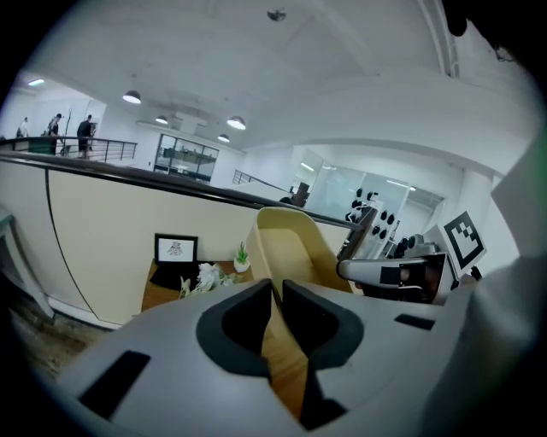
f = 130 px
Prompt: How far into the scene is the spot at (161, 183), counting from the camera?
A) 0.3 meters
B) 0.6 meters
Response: A

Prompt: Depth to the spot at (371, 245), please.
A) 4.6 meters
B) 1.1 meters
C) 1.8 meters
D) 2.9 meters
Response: D

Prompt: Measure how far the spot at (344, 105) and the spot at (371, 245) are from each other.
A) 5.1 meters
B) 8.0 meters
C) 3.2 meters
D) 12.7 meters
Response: C

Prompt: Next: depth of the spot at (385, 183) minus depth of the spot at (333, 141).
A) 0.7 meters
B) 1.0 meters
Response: A

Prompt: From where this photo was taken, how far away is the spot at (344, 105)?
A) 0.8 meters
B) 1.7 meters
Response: B

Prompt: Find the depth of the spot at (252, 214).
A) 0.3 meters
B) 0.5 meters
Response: B

